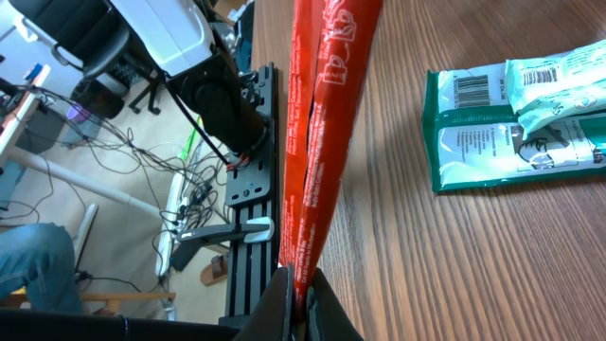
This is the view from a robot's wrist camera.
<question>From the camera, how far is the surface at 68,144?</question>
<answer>290.2cm</answer>
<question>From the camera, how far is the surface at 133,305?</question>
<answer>165.9cm</answer>
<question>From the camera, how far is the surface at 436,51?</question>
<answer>36.8cm</answer>
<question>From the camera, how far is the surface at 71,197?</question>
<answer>266.9cm</answer>
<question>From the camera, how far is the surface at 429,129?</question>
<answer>31.1cm</answer>
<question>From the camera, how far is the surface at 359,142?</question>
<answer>36.4cm</answer>
